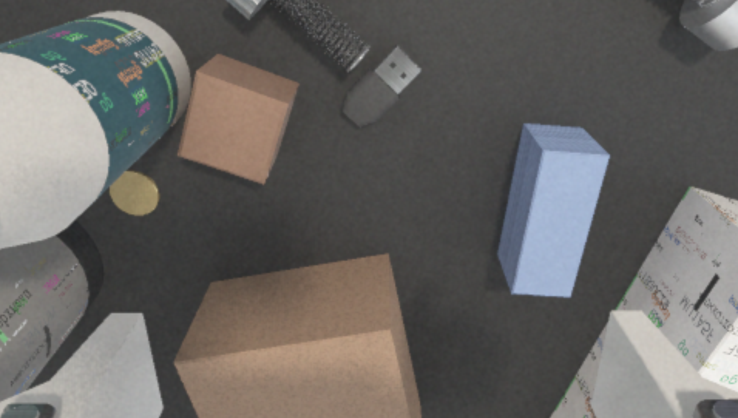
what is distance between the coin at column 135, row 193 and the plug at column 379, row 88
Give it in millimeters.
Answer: 107 millimeters.
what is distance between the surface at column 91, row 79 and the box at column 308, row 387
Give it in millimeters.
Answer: 124 millimeters.
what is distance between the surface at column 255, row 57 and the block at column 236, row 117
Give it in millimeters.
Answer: 33 millimeters.
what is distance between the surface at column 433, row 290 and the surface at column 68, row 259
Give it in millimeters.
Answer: 148 millimeters.
